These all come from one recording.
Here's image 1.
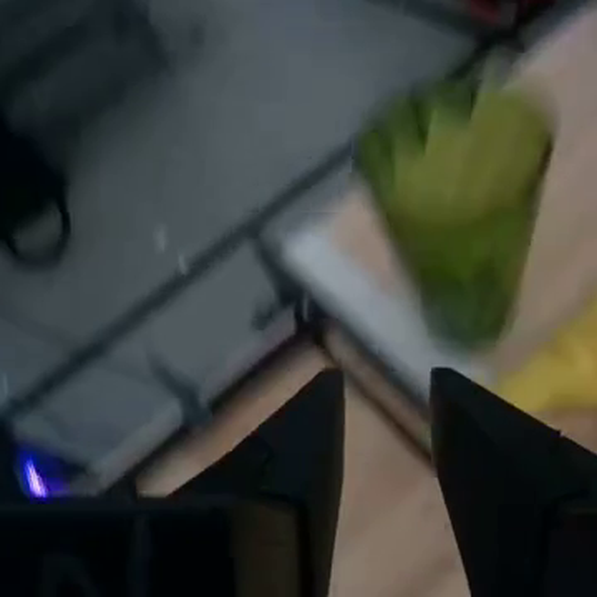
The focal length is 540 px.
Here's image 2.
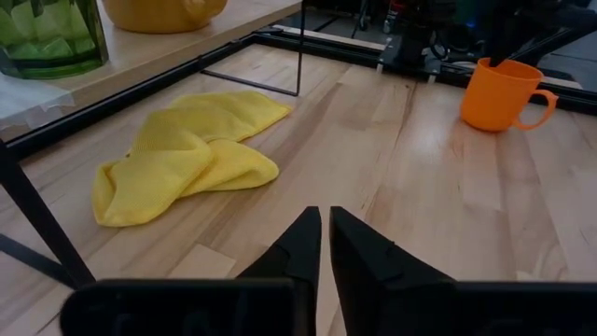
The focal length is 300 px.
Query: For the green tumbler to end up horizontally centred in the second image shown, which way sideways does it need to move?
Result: Right
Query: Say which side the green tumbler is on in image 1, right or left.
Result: Right
